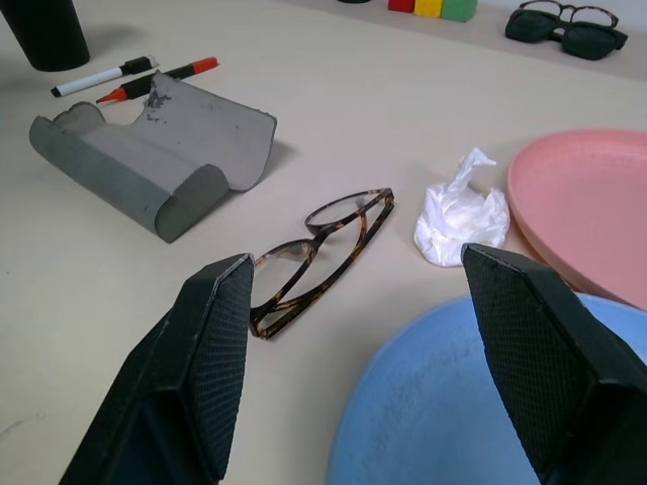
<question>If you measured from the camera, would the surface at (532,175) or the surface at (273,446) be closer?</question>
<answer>surface at (273,446)</answer>
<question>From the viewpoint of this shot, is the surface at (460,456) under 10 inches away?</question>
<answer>Yep.</answer>
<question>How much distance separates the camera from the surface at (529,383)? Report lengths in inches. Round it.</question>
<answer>3</answer>
